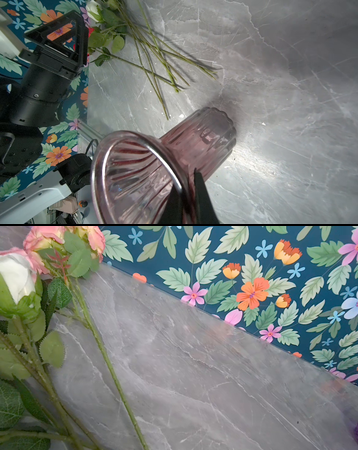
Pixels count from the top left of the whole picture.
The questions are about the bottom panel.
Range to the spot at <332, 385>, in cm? approximately 60.1 centimetres
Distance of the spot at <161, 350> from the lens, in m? approximately 0.348 metres
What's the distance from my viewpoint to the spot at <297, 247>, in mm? approximately 437 millimetres
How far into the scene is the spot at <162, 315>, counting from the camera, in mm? approximately 411 millimetres
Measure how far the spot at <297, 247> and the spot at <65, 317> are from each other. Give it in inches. approximately 17.7 inches
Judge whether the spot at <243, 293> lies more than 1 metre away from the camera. no
